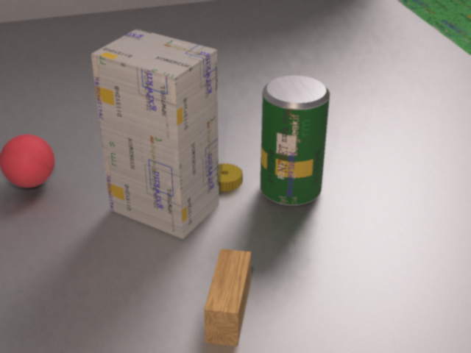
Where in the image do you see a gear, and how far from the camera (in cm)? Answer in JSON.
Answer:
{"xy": [229, 177], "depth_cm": 76.5}

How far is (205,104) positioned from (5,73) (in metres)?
0.456

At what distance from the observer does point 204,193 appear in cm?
70.6

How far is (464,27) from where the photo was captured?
282.1 cm

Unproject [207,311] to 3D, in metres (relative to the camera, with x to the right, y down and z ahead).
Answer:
(-0.022, 0.107, 0.567)

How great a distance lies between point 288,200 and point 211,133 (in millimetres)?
114

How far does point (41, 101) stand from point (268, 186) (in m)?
0.362

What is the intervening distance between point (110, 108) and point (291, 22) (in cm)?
56.7

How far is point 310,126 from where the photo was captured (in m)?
0.687

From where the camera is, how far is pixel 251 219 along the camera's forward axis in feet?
2.375

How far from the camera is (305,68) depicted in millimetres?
1012

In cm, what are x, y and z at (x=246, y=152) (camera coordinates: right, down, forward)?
(1.2, -2.8, 82.8)

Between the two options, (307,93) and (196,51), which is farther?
(307,93)

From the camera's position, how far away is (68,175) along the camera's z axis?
0.789 m

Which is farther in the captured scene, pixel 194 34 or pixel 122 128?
pixel 194 34

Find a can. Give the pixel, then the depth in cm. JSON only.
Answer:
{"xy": [293, 139], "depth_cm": 69.2}

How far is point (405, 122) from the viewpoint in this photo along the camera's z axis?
0.887 meters

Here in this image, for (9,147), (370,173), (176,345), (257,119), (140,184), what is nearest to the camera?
(176,345)

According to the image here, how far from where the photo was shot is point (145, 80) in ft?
2.024
